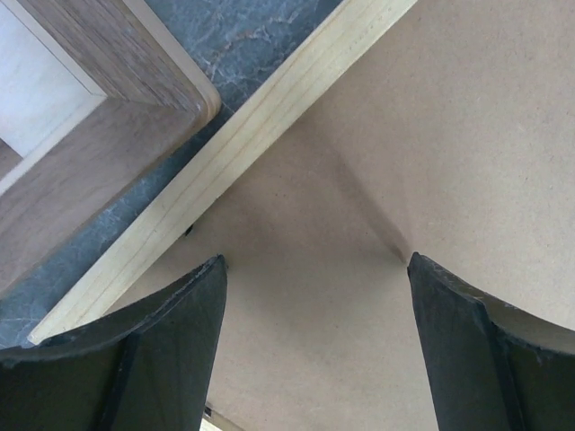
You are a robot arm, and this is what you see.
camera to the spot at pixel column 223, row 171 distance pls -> 13.4 centimeters
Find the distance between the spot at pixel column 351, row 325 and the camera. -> 16.9 centimeters
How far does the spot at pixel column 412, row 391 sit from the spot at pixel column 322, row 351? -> 5.1 centimeters
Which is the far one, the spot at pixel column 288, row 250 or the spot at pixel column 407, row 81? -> the spot at pixel column 288, row 250
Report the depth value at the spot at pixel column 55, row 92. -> 11.7 centimeters
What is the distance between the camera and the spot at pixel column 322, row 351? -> 17.4 centimeters
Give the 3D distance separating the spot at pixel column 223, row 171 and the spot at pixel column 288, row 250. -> 4.4 centimeters
